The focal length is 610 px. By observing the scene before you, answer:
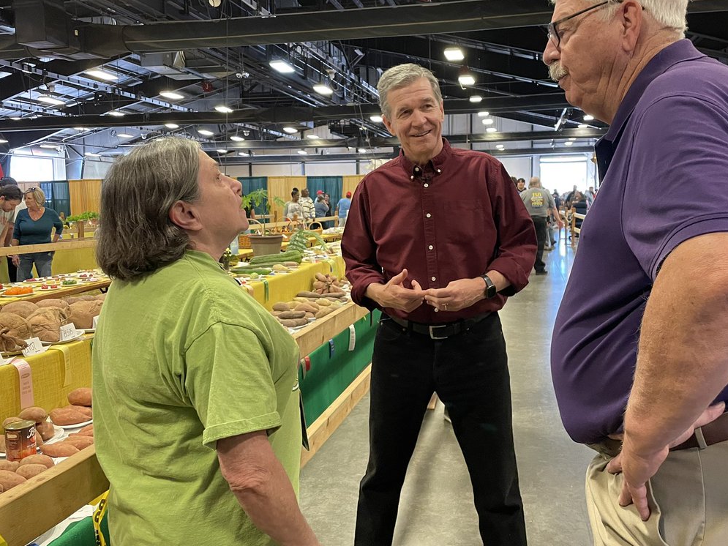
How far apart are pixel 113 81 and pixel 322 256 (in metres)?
11.6

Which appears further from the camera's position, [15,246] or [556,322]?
[15,246]

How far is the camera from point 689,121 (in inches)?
32.3

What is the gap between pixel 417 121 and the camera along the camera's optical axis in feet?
6.86

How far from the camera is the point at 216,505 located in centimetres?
115

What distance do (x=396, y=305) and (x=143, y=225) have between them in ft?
3.38

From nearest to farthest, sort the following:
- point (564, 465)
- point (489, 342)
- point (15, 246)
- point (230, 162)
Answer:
point (489, 342) < point (564, 465) < point (15, 246) < point (230, 162)

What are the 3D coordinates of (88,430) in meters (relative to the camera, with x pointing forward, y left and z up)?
(2.26, 1.00, -0.57)

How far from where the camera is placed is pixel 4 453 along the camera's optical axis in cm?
205

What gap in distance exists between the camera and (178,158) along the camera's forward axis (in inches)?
47.1

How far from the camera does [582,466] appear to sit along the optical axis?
3.47 meters

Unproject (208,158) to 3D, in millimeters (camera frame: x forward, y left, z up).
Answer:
(1298, 332, 245)

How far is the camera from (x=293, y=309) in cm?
410

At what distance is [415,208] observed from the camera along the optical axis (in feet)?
7.06

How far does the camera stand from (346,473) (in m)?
3.41

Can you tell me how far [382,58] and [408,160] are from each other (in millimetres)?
14142

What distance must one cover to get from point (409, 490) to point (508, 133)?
64.5 feet

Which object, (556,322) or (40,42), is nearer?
(556,322)

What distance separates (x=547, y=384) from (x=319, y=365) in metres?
2.08

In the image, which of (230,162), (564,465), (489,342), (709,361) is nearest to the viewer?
(709,361)

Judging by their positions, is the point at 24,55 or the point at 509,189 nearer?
the point at 509,189

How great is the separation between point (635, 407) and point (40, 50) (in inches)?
375

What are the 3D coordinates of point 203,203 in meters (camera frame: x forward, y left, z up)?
(1.22, 0.32, 0.14)
